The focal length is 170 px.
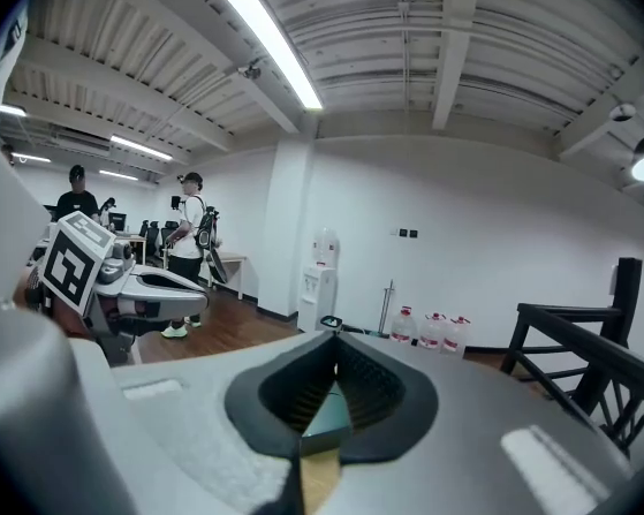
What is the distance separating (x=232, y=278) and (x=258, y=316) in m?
0.946

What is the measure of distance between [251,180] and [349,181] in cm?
155.9

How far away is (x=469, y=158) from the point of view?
1386mm

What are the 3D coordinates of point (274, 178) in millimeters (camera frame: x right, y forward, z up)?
(-630, 2108, 1033)

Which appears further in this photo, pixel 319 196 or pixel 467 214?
pixel 319 196

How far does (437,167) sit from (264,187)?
7.551ft

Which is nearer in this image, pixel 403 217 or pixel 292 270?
pixel 403 217

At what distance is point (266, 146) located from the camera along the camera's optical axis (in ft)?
7.682

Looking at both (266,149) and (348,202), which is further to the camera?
(266,149)

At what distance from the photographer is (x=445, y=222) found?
5.204ft

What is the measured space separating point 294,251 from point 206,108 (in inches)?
97.52

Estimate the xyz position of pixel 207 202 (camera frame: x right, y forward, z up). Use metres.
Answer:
(-2.179, 2.902, 1.019)

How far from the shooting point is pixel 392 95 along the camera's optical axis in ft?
4.487

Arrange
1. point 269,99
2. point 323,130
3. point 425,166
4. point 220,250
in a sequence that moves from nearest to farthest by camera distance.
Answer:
point 269,99
point 425,166
point 323,130
point 220,250

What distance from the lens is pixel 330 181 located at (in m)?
2.031

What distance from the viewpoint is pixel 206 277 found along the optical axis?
298.8 cm

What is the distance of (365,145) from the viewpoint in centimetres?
182.8

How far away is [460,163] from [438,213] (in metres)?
0.673

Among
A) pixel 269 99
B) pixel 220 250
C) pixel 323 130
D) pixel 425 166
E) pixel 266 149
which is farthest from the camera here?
pixel 220 250

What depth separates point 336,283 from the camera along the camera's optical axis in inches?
82.72

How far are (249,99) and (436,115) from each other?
2253 mm

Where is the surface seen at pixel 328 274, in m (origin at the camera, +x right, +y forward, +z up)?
(0.076, 1.927, -0.194)

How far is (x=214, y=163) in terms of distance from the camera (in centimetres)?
282.2
